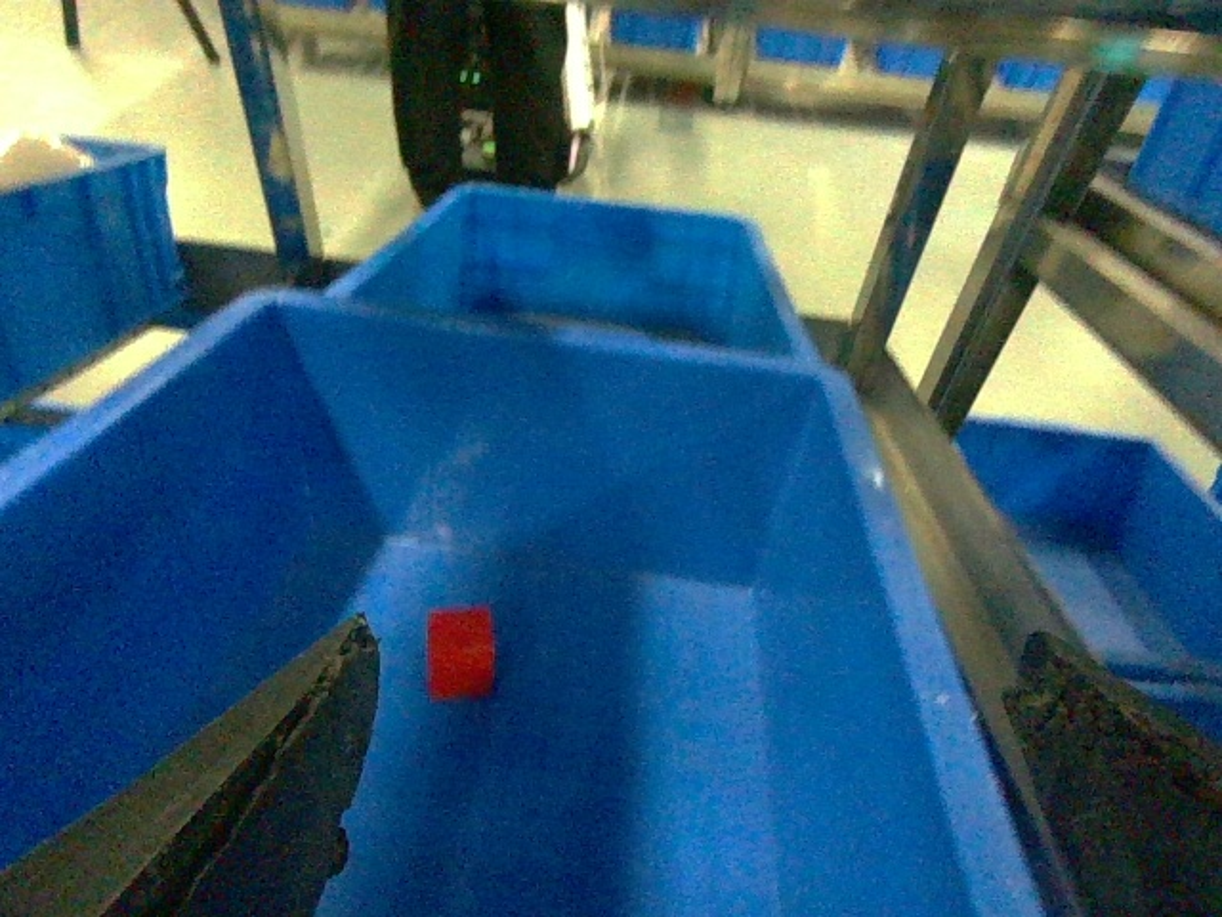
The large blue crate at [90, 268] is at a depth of 0.743 metres.
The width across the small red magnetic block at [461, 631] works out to 0.036 metres.
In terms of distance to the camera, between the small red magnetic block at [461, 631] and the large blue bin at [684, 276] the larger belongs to the large blue bin.
